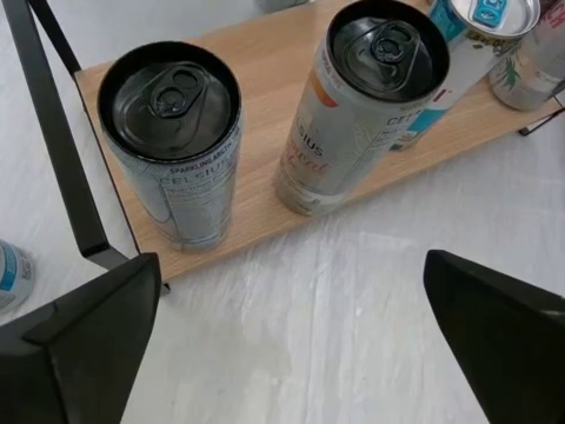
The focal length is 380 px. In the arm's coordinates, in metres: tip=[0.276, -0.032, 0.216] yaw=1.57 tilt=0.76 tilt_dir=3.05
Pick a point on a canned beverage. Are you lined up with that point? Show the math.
Canned beverage: pixel (379, 70)
Spot straight below the gripper: (247, 339)
Offset right in the picture ~ 0.042 m
Offset up in the picture ~ 0.094 m
Picture right, in the arm's axes = (cos(yaw), sin(yaw)) = (cos(1.57), sin(1.57)) = (0.001, 1.000)
Picture up, in the arm's axes = (-sin(yaw), cos(yaw)) = (-1.000, 0.001)
Move = offset right * picture right + offset up * picture up = 0.042 * (0.001, 1.000) + 0.094 * (-1.000, 0.001) = (-0.094, 0.042) m
Goal = tip + move = (0.276, -0.032) + (-0.094, 0.042) = (0.182, 0.010) m
Distance to move = sqrt((-0.094)**2 + 0.042**2) = 0.103 m
Lined up (within 0.02 m)? 0.103 >= 0.02, so no
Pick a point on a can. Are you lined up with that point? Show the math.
Can: pixel (170, 104)
Spot straight below the gripper: (247, 339)
Offset right in the picture ~ -0.043 m
Offset up in the picture ~ 0.070 m
Picture right, in the arm's axes = (cos(yaw), sin(yaw)) = (cos(1.57), sin(1.57)) = (0.001, 1.000)
Picture up, in the arm's axes = (-sin(yaw), cos(yaw)) = (-1.000, 0.001)
Move = offset right * picture right + offset up * picture up = -0.043 * (0.001, 1.000) + 0.070 * (-1.000, 0.001) = (-0.070, -0.043) m
Goal = tip + move = (0.276, -0.032) + (-0.070, -0.043) = (0.206, -0.075) m
Distance to move = sqrt((-0.070)**2 + (-0.043)**2) = 0.082 m
Lined up (within 0.02 m)? 0.082 >= 0.02, so no
